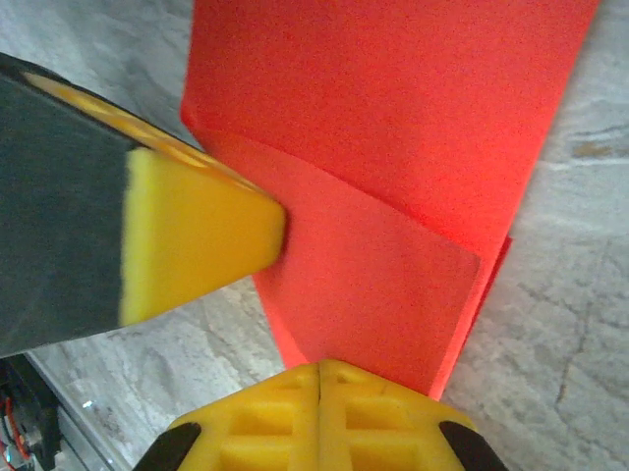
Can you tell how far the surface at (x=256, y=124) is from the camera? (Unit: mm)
It's 103 millimetres away.

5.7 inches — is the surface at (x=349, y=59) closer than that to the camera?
Yes

